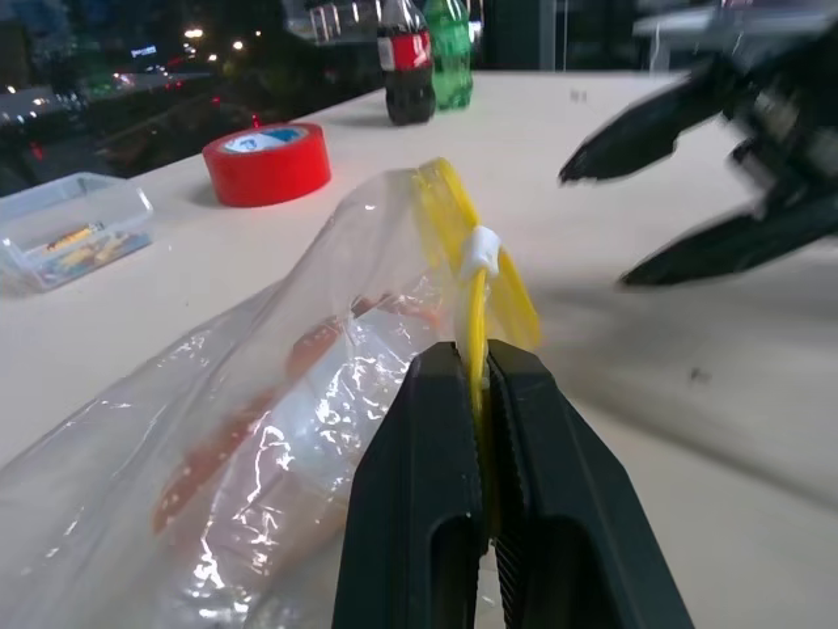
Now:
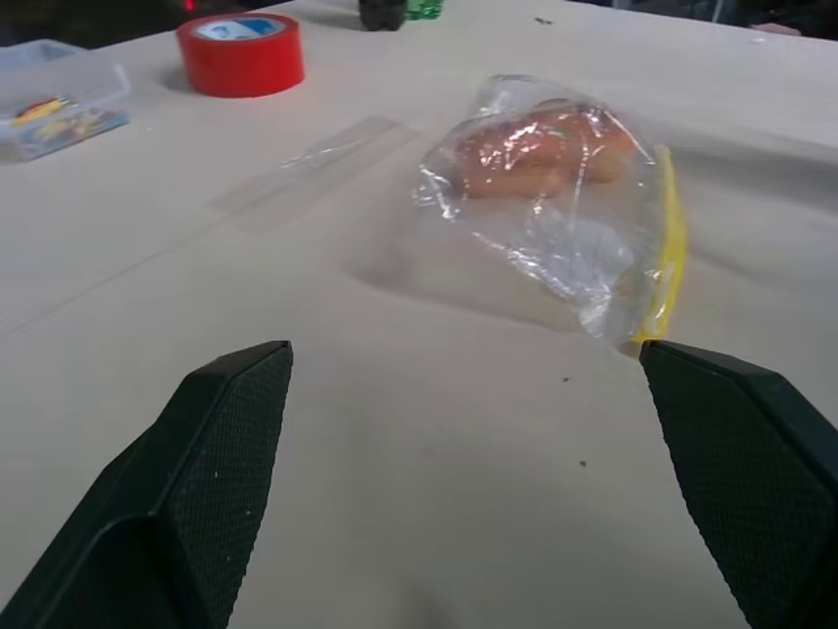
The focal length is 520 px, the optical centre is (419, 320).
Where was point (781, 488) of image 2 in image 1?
on the gripper
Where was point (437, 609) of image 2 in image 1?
out of view
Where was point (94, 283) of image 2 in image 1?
[76, 433]
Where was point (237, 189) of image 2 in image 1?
[251, 305]
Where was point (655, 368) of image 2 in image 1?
on the gripper
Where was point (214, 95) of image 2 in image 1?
[239, 206]
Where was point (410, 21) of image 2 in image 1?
[439, 113]
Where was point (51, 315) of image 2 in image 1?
[18, 479]
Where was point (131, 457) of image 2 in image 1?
on the gripper
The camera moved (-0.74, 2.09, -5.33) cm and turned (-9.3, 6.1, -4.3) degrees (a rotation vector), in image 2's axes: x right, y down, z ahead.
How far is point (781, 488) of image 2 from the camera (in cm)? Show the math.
Match in image 1: it moves with the camera, so can't triangulate
Estimated depth ≈ 6.4 cm
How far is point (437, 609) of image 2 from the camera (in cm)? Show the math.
Match in image 1: out of view, so can't triangulate
Estimated depth ≈ 13.8 cm
